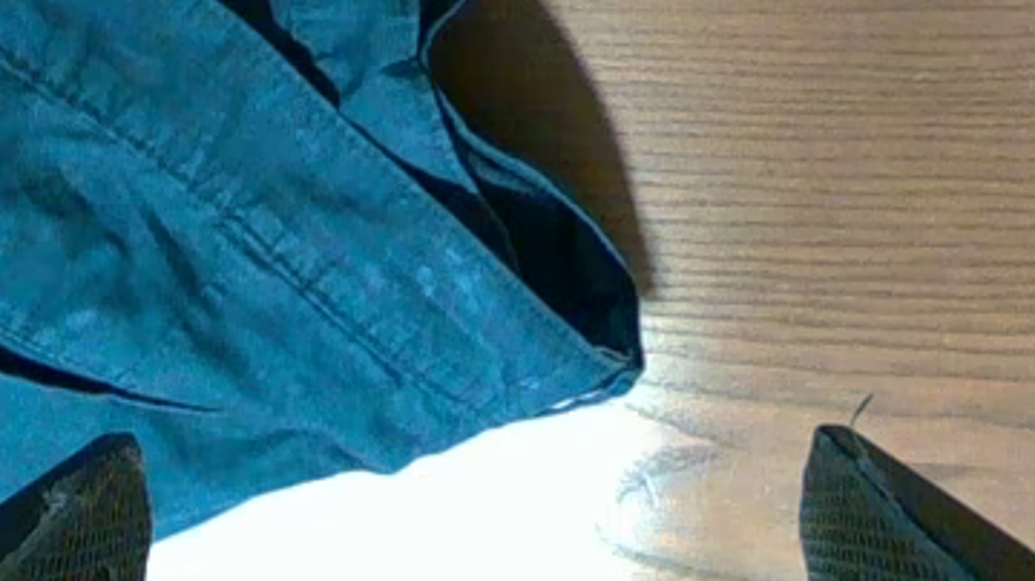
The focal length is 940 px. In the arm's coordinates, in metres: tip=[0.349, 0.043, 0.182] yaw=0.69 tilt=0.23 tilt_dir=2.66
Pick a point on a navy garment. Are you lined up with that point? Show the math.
Navy garment: pixel (33, 182)
Going straight down, the gripper lands at: (525, 165)
Error right in the picture ≈ -0.130 m
Error up in the picture ≈ -0.005 m
Picture right, in the arm's axes = (cos(yaw), sin(yaw)) = (cos(0.69), sin(0.69)) = (0.771, 0.637)
Picture up, in the arm's axes = (-sin(yaw), cos(yaw)) = (-0.637, 0.771)
Move = error right × picture right + error up × picture up = -0.130 × (0.771, 0.637) + (-0.005) × (-0.637, 0.771) = (-0.097, -0.087) m
New position = tip + move = (0.349, 0.043) + (-0.097, -0.087) = (0.252, -0.044) m
Length of the move = √((-0.097)² + (-0.087)²) = 0.130 m
Lined up (within 0.02 m)? 0.130 ≥ 0.02, so no
